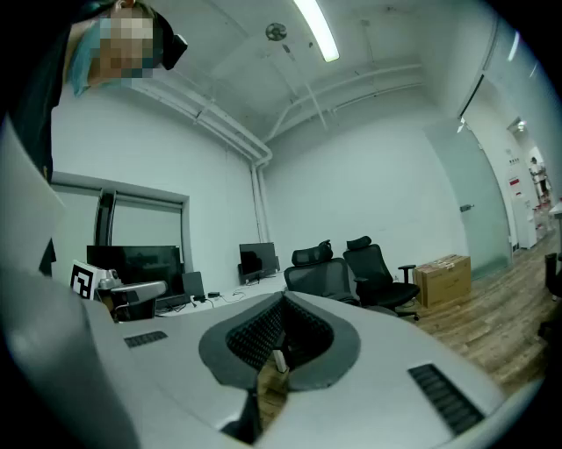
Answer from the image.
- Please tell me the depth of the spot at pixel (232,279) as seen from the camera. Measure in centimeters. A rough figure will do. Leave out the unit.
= 142
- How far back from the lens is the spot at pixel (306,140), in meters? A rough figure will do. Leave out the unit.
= 2.32
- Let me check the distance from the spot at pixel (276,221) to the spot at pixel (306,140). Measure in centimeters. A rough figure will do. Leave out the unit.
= 168
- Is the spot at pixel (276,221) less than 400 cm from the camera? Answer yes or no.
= Yes.
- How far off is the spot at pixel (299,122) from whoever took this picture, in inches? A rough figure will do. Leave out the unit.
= 87
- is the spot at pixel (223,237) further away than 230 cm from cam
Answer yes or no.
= No.
